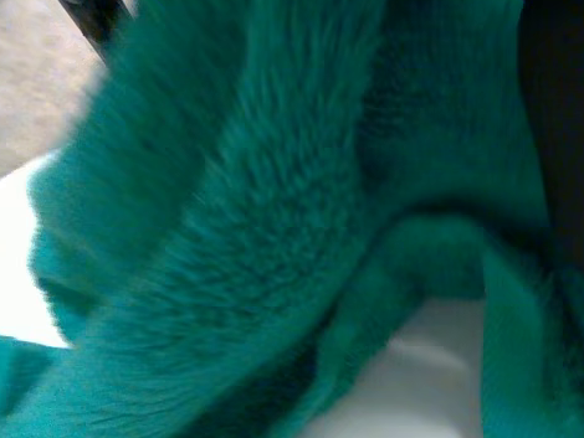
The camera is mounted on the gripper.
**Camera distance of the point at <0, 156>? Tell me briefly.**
Around 58.0 cm.

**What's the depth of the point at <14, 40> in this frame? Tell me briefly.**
Close to 57.3 cm.

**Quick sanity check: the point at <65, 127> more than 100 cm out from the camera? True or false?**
false

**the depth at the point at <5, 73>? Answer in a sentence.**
That's 57.2 cm.

